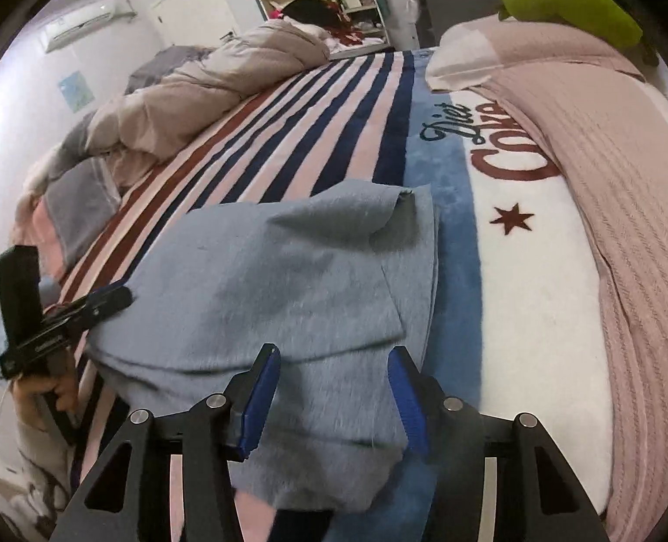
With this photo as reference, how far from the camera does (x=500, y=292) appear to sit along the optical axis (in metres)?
0.153

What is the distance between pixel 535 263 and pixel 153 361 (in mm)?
274

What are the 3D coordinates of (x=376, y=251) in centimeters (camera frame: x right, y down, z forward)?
(2.8, -1.3, 17.3)

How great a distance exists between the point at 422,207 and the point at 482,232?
53mm

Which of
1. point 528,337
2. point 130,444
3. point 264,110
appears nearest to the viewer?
point 130,444

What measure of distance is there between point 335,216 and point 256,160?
27.3cm

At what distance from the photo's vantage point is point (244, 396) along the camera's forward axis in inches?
2.99

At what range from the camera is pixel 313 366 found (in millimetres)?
140

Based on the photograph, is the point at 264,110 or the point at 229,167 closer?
the point at 229,167

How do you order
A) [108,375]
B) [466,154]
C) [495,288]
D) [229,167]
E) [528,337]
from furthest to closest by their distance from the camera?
[229,167]
[466,154]
[108,375]
[495,288]
[528,337]

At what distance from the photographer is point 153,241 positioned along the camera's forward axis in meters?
0.331

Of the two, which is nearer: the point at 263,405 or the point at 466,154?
the point at 263,405

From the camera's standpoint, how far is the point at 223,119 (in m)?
0.638

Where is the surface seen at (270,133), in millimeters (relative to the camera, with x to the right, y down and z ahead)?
(-117, -256, 441)

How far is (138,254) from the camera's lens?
32.6 cm

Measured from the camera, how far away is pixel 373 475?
10.2 centimetres

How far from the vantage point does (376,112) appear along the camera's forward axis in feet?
1.220

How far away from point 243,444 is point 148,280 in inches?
8.33

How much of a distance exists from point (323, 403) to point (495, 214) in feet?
0.629

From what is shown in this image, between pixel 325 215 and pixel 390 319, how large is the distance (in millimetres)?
78

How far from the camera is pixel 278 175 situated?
324 millimetres

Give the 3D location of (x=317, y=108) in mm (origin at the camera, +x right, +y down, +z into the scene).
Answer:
(-31, -325, 461)

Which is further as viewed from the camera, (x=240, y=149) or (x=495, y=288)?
(x=240, y=149)
